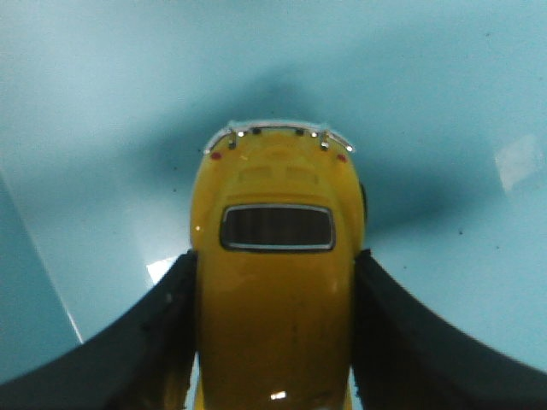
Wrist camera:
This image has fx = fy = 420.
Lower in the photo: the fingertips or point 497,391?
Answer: point 497,391
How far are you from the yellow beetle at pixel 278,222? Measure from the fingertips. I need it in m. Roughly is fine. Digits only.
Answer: 0.03
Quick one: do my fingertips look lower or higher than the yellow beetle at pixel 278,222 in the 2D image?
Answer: lower
